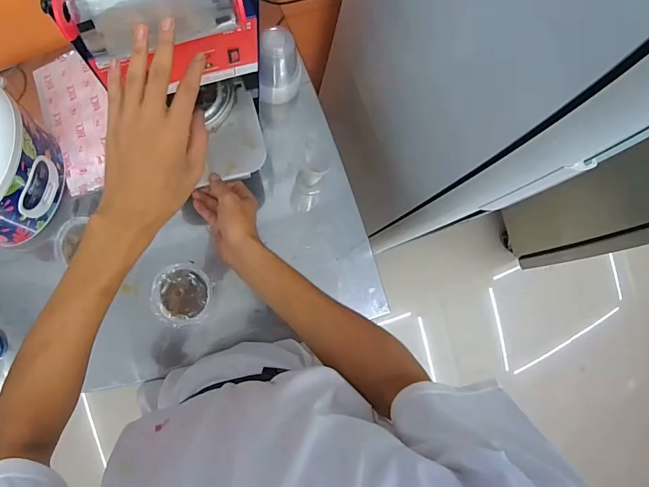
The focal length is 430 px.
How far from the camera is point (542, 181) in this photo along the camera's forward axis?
1.583 feet

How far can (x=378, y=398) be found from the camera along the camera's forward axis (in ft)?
1.432

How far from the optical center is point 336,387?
1.398 feet

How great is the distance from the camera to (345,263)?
0.723 meters

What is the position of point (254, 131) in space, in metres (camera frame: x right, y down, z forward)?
(-0.099, -0.162, 0.597)

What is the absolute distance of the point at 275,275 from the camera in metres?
0.503

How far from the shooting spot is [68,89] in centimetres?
67.8

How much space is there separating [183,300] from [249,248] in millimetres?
160

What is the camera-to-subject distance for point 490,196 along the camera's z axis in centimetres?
60.1

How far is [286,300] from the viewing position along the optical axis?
0.489m

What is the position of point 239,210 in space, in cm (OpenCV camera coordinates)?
(-10.6, -4.1, 52.5)

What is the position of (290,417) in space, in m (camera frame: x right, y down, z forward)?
(-0.023, 0.142, 0.328)

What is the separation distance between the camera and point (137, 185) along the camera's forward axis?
319mm
